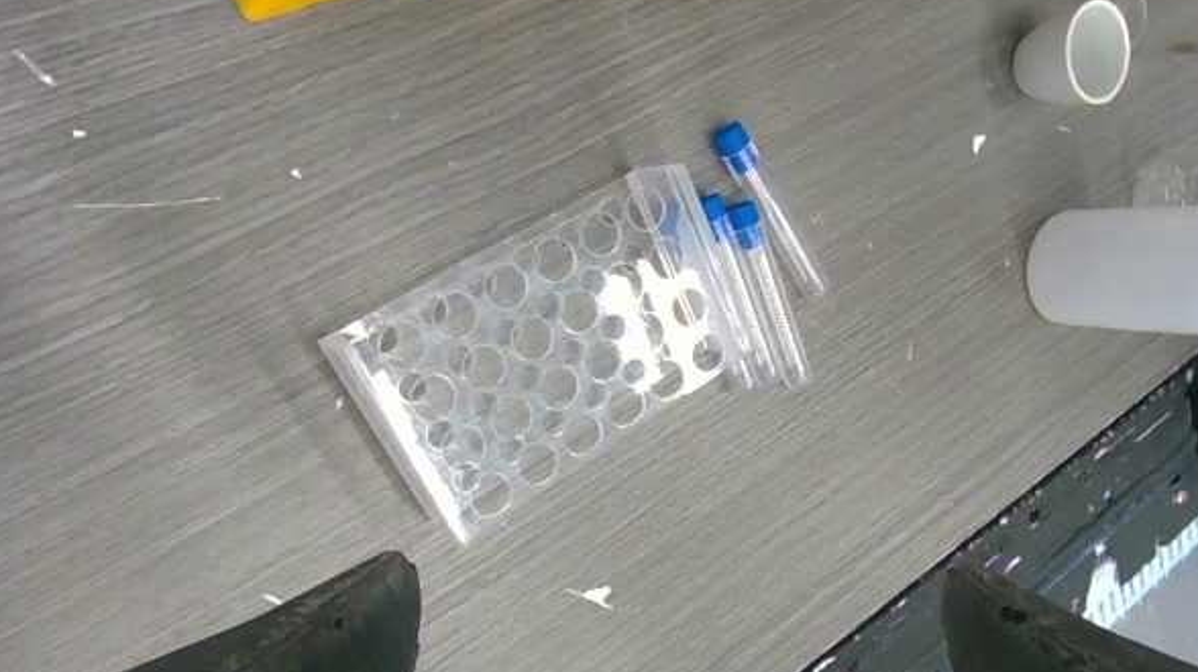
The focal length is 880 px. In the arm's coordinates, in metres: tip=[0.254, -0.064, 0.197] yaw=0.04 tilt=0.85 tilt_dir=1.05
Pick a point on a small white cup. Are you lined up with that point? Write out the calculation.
Small white cup: pixel (1072, 51)
Spot straight below the gripper: (419, 435)
Offset right in the picture ≈ 0.299 m
Offset up in the picture ≈ 0.156 m
Picture right, in the arm's axes = (cos(yaw), sin(yaw)) = (cos(0.04), sin(0.04)) = (0.999, 0.040)
Picture up, in the arm's axes = (-sin(yaw), cos(yaw)) = (-0.040, 0.999)
Move = offset right × picture right + offset up × picture up = 0.299 × (0.999, 0.040) + 0.156 × (-0.040, 0.999) = (0.292, 0.168) m
New position = tip + move = (0.254, -0.064) + (0.292, 0.168) = (0.546, 0.104) m
Distance to move = √(0.292² + 0.168²) = 0.337 m
Lined up (within 0.02 m)? 0.337 ≥ 0.02, so no
